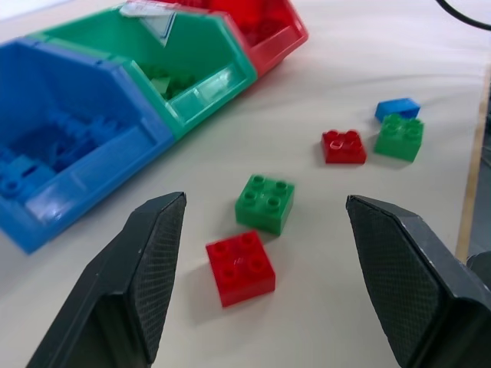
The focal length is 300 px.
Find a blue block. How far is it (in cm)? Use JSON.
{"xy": [80, 128], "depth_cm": 25.9}
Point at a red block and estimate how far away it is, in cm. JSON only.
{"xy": [244, 275], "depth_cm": 16.3}
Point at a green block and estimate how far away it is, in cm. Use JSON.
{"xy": [400, 139], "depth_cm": 23.7}
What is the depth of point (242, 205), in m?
0.199
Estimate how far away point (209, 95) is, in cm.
27.1
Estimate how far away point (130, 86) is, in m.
0.223
